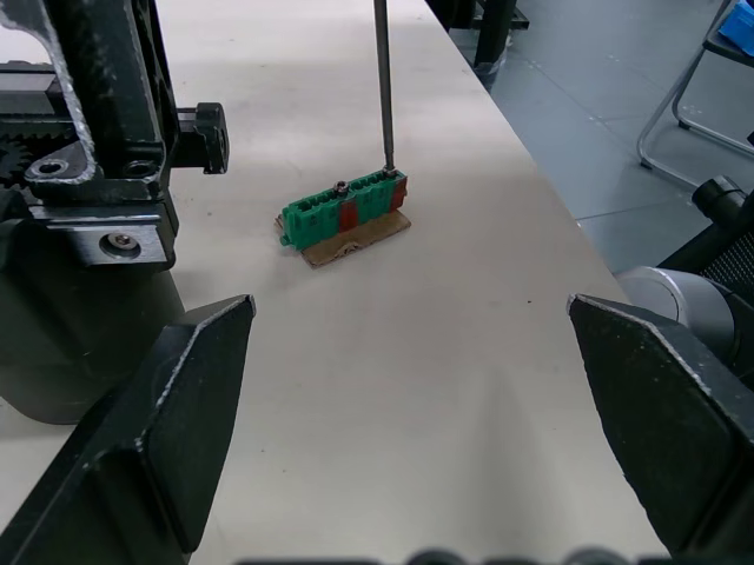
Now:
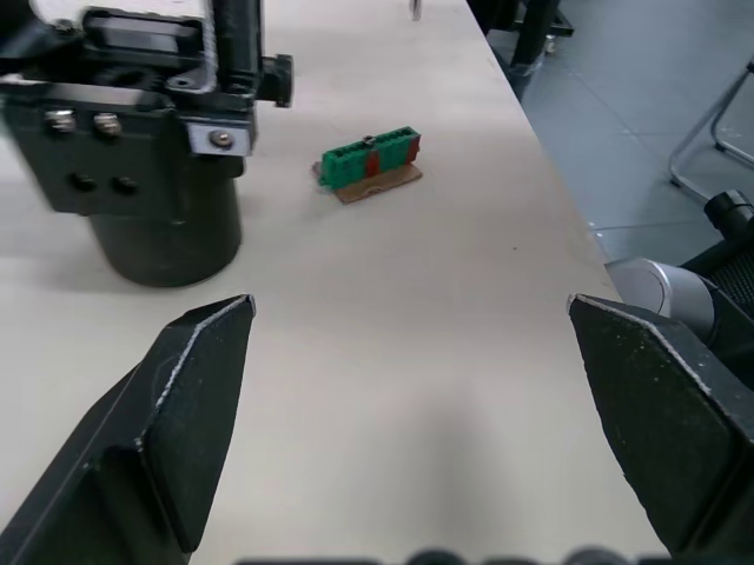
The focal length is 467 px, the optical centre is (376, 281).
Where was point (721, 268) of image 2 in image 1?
[717, 258]
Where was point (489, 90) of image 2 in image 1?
[468, 103]
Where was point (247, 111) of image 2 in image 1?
[154, 199]
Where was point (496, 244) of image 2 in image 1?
[508, 300]
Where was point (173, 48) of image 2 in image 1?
[48, 109]
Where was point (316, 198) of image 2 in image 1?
[280, 261]
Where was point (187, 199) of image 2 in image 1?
[86, 329]
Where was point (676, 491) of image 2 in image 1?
on the gripper
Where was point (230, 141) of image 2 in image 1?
[135, 244]
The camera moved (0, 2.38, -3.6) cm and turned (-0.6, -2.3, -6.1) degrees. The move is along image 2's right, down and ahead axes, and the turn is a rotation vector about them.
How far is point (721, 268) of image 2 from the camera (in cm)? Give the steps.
In image 1: (717, 258)
Lens distortion: small
With the camera's turn undone = (717, 258) rotated by (0.6, 2.3, 6.1) degrees = (747, 291)
Disparity in x = 747 − 721 = 26 px
Pixels from centre = 747 − 376 = 371 px
Depth = (focal length × move right − pixels from centre × move ahead) ÷ disparity = (467 × 0 − 371 × (-3.6)) ÷ 26 = (0 − (-1335.6)) ÷ 26 = 1335.6 ÷ 26 = 51.4 cm
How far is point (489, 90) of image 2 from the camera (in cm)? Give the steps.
In image 1: (468, 103)
Lens distortion: small
With the camera's turn undone = (468, 103) rotated by (0.6, 2.3, 6.1) degrees = (507, 108)
Disparity in x = 507 − 489 = 18 px
Pixels from centre = 507 − 376 = 131 px
Depth = (focal length × move right − pixels from centre × move ahead) ÷ disparity = (467 × 0 − 131 × (-3.6)) ÷ 18 = (0 − (-471.6)) ÷ 18 = 471.6 ÷ 18 = 26.2 cm
